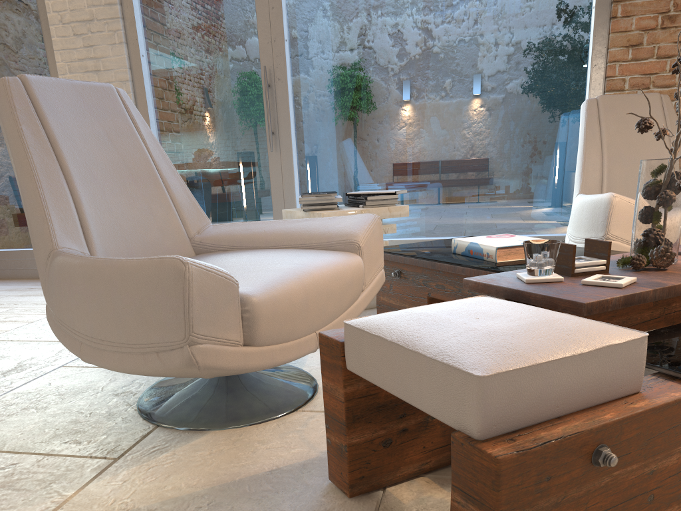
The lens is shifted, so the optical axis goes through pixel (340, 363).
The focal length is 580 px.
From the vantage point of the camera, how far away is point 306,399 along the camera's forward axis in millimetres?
1800

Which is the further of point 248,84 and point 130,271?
point 248,84

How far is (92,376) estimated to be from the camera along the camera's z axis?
2.16 meters

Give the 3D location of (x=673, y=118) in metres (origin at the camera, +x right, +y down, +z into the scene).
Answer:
(1.74, -1.29, 3.04)

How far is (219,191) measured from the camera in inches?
161

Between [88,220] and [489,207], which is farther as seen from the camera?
[489,207]

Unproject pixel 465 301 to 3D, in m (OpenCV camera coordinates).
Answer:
(0.25, -0.12, 1.15)

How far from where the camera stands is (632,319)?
5.03 feet

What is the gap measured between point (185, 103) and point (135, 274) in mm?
3203

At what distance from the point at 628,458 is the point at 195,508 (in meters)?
0.85

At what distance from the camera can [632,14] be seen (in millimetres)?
3188

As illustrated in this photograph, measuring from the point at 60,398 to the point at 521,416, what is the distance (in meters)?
1.64

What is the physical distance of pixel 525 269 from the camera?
5.35 ft

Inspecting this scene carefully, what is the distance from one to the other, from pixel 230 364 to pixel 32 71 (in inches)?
156

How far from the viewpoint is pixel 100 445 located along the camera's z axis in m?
1.58

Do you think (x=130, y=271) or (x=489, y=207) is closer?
(x=130, y=271)

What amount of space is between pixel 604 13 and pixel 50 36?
353 cm

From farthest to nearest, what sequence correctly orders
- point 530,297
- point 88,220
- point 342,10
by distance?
point 342,10 > point 88,220 > point 530,297

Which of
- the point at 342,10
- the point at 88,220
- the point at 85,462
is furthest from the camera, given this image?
the point at 342,10

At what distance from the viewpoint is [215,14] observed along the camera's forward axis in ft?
12.3

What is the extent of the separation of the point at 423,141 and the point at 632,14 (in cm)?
129

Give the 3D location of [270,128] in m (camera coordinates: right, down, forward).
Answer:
(-0.46, -1.53, 3.77)

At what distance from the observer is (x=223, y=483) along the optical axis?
4.42 feet
